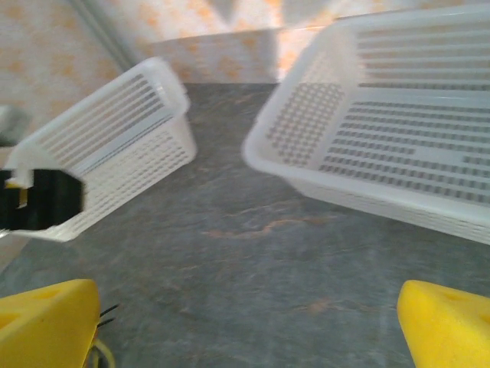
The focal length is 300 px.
The white basket seen at (375, 126) sits 14.5 in from the gripper's fingertips.
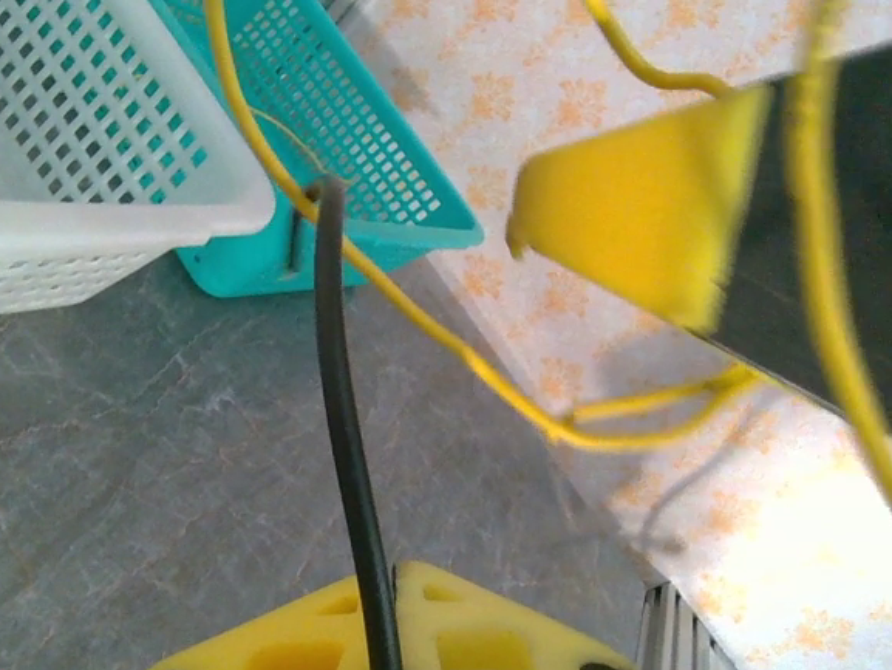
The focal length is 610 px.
The white basket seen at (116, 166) sits 10.6 in from the gripper's fingertips.
